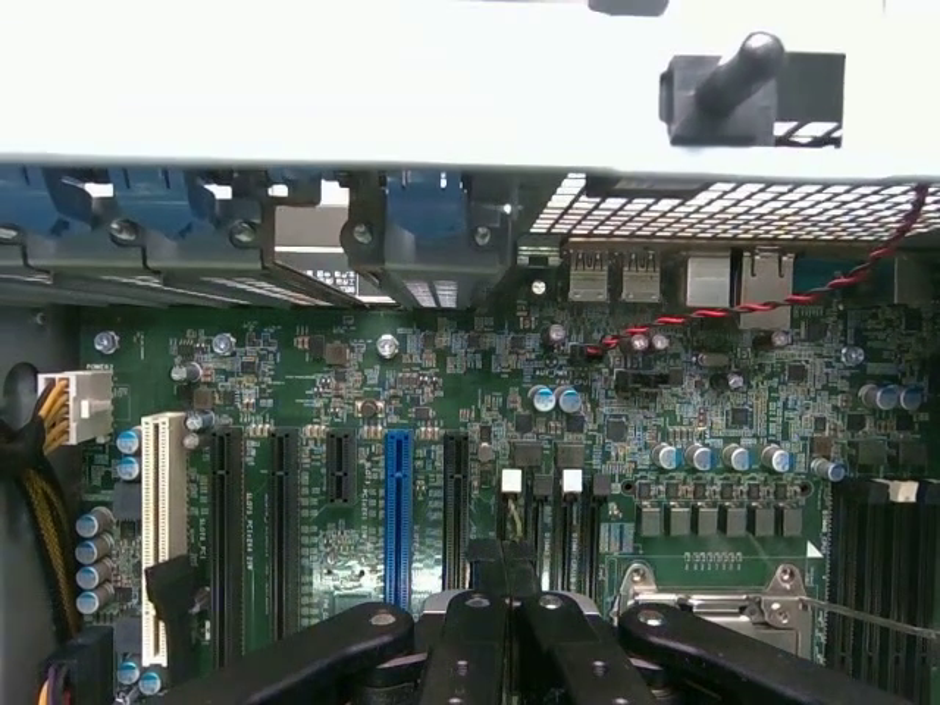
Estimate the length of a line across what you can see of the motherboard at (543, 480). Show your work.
Physical size ≈ 31.0 cm
Edges: (85, 487), (922, 475)
Size in pixels = √((922 − 85)² + (487 − 475)²) = 837 px
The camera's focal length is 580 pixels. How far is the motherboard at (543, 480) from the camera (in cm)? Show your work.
Depth = focal length × physical size / size in pixels = 580 × 31.0 / 837 = 21.5 cm
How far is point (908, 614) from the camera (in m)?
0.215
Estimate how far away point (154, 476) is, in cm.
19.5
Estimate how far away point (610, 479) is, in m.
0.194
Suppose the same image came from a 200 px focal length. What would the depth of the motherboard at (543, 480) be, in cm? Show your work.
Depth = focal length × physical size / size in pixels = 200 × 31.0 / 837 = 7.4 cm
